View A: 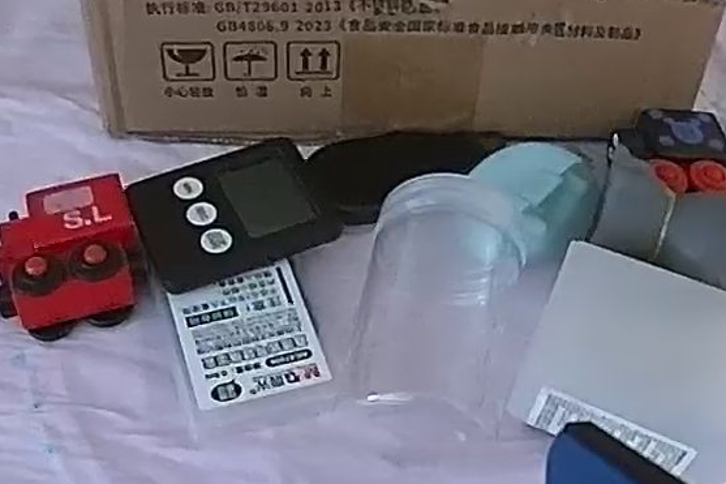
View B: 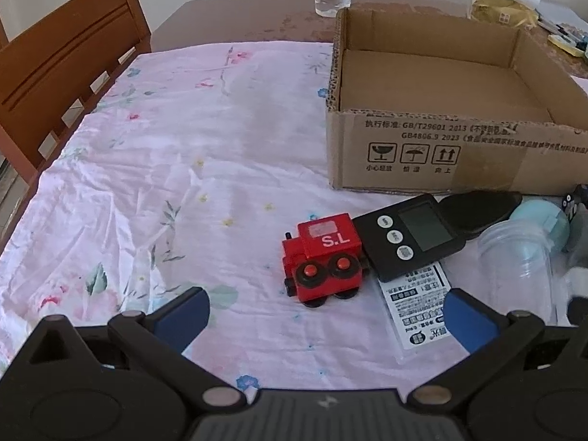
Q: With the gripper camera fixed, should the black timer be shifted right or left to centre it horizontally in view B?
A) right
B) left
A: B
